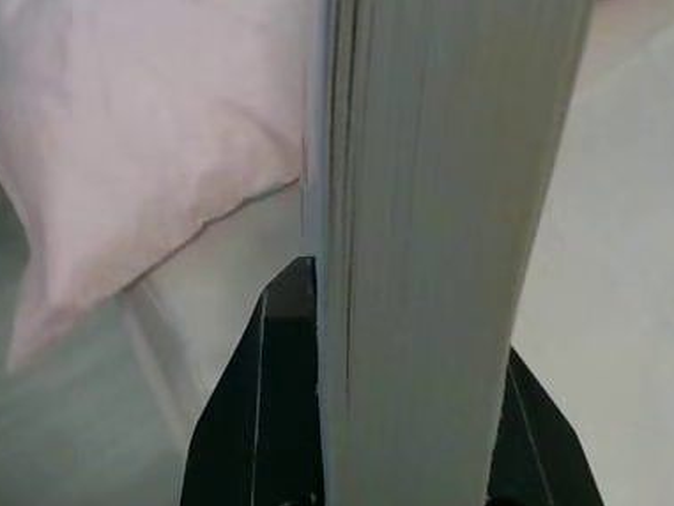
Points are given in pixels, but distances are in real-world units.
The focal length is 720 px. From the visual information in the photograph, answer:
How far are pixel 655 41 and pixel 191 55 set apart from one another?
0.993 ft

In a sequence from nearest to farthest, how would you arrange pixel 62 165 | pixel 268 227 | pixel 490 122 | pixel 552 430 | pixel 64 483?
pixel 490 122 < pixel 552 430 < pixel 62 165 < pixel 268 227 < pixel 64 483

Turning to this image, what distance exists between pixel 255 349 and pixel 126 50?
0.297 metres

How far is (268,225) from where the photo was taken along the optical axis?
1.323 feet

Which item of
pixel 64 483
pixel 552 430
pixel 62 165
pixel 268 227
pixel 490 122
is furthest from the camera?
pixel 64 483

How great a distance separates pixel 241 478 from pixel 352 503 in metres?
0.011

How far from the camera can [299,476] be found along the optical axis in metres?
0.067

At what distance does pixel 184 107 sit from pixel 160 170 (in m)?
0.033

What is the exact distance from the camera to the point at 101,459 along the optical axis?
82.4 centimetres

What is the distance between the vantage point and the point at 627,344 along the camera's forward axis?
357 mm

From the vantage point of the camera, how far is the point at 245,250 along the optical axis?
398mm

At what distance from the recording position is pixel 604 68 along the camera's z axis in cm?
45.5

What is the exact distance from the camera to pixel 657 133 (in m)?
0.427

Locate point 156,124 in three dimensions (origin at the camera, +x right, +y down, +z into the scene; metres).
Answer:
(-0.088, -0.062, 0.343)

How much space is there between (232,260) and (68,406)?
0.532m

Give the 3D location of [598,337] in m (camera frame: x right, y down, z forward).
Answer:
(0.125, 0.040, 0.360)

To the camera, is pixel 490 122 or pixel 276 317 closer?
pixel 490 122

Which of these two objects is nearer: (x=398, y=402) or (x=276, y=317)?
(x=398, y=402)

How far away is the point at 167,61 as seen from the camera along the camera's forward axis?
1.127ft

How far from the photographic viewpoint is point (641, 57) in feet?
1.506

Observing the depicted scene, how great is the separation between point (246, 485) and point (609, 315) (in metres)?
0.331

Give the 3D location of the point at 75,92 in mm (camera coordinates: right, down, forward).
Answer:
(-126, -77, 335)

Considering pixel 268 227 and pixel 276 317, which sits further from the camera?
pixel 268 227
